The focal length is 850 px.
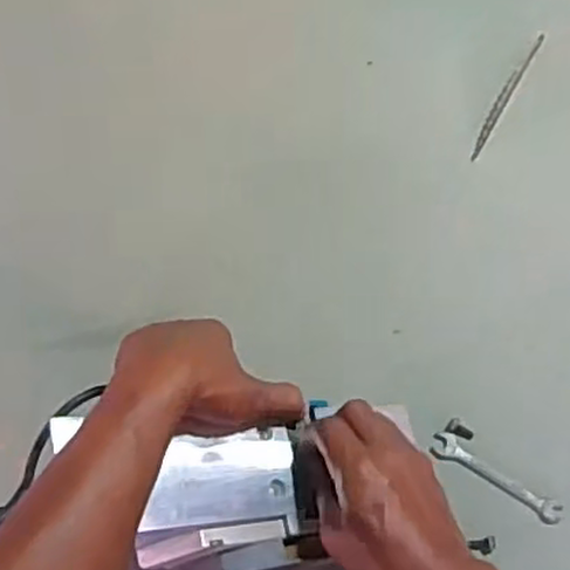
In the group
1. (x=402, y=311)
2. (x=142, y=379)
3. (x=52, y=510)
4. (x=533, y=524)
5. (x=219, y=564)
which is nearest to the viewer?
(x=52, y=510)

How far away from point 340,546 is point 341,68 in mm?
442

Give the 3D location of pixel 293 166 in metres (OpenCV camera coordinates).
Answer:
(0.008, -0.105, 0.781)

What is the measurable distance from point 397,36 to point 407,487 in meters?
0.448

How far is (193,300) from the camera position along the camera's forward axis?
77.4 centimetres

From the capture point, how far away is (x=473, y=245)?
2.487 ft

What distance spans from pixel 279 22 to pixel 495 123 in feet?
0.708

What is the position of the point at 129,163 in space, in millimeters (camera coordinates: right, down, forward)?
(-140, -108, 783)

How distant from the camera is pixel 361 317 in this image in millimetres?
747

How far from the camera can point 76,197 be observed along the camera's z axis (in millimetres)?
765

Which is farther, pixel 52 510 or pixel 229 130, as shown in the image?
pixel 229 130

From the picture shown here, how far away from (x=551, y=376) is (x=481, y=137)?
231mm

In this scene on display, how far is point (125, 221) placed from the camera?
2.541 feet

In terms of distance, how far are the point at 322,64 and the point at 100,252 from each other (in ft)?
0.847

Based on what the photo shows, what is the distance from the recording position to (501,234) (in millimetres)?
761

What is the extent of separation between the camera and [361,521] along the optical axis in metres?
0.500

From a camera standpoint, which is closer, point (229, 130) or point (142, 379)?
point (142, 379)

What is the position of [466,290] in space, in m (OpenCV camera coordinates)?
(0.158, 0.006, 0.744)

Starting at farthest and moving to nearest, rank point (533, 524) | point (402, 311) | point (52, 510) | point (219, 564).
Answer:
point (402, 311)
point (533, 524)
point (219, 564)
point (52, 510)

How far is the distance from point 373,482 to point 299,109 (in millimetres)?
395

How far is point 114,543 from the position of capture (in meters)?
0.433

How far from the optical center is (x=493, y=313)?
2.408ft

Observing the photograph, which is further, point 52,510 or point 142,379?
point 142,379
